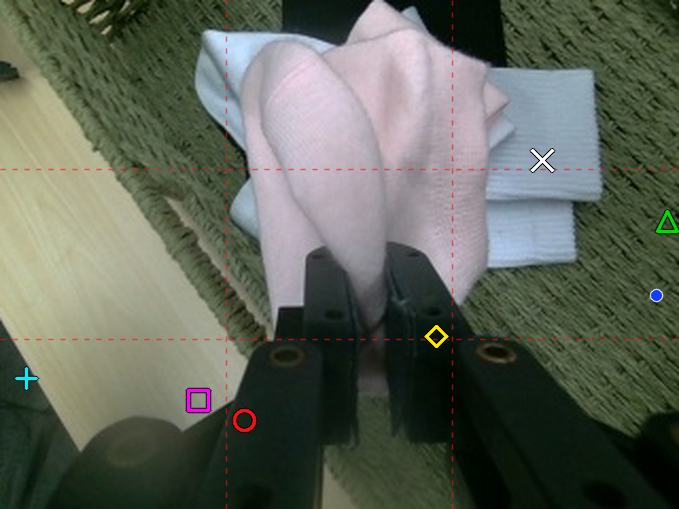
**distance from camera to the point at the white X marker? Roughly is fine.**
23 cm

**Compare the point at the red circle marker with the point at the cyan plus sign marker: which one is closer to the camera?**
The point at the red circle marker

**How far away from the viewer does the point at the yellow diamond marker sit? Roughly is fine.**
8 cm

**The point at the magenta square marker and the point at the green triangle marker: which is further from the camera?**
The point at the magenta square marker

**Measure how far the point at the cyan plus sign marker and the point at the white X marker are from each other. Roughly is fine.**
46 cm

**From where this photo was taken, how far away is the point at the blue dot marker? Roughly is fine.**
24 cm

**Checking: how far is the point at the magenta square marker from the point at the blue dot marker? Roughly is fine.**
26 cm

